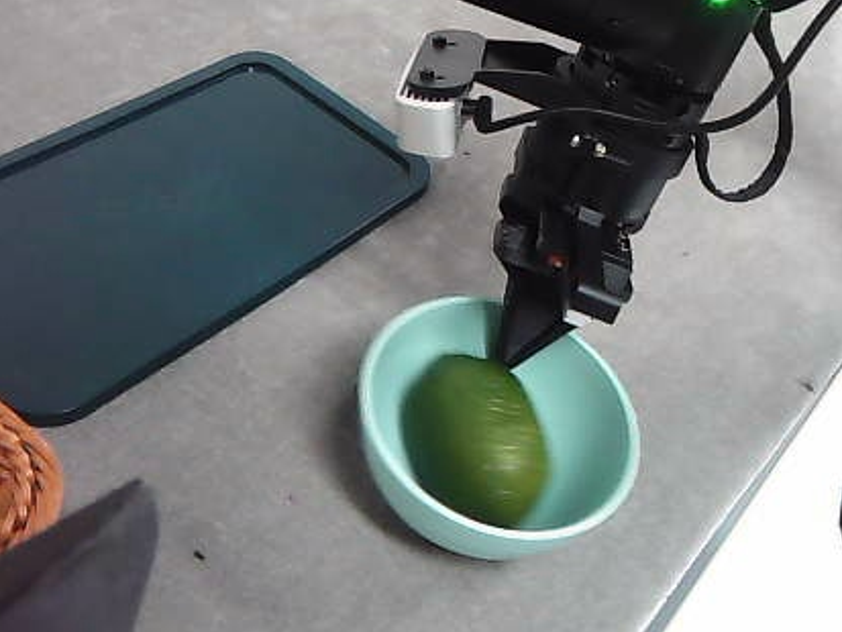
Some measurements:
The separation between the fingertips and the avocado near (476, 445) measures twenty-six centimetres.
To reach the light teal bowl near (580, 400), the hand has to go right.
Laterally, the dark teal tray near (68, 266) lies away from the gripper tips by twenty-two centimetres to the left.
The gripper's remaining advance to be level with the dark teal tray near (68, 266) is thirty-three centimetres.
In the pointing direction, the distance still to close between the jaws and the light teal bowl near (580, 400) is twenty-seven centimetres.
